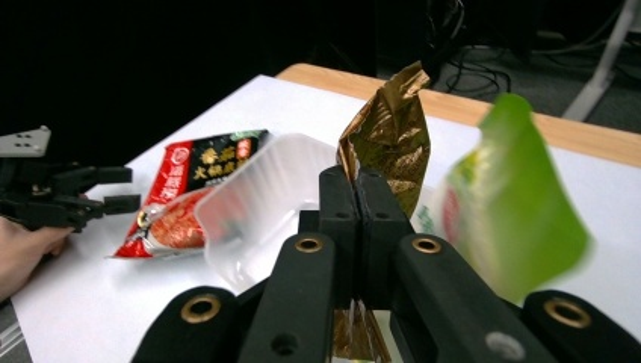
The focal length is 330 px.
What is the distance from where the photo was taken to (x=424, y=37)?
1.494 metres

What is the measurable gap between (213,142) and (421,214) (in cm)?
33.2

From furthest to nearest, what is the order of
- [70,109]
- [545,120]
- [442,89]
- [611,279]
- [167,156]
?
[442,89]
[70,109]
[167,156]
[545,120]
[611,279]

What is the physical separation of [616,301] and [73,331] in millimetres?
484

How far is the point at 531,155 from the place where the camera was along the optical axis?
0.131 metres

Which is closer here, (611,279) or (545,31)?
(611,279)

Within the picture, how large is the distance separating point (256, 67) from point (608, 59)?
137.1cm

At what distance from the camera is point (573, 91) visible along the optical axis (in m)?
1.397

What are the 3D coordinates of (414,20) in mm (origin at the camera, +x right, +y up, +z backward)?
(413, 698, -1418)

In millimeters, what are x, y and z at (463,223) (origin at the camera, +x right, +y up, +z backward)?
(70, -20, -160)

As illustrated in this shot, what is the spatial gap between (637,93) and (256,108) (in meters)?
1.577

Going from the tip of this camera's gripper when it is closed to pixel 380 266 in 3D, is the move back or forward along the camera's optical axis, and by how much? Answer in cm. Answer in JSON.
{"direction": "back", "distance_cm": 3.2}

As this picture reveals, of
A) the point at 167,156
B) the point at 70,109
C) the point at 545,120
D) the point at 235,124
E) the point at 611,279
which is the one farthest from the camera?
the point at 70,109

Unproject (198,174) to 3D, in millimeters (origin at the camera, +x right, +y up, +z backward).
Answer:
(-160, 9, -433)

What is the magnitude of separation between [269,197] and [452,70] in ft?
5.533

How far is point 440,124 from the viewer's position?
16.93 inches

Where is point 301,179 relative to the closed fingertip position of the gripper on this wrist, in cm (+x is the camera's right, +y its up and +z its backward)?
(-2.8, 0.9, -24.4)

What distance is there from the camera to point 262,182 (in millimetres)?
330

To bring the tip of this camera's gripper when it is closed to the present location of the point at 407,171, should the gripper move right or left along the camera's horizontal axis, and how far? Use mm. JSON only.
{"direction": "right", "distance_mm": 32}

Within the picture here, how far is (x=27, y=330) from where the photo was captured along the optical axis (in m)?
0.346

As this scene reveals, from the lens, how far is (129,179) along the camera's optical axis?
456mm

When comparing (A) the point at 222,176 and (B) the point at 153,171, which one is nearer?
(A) the point at 222,176

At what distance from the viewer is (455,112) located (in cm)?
46.6

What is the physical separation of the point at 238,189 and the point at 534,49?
193.0 cm

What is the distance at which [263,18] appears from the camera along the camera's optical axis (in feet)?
4.298

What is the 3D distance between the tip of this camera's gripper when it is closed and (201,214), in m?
0.213

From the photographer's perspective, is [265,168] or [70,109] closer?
[265,168]
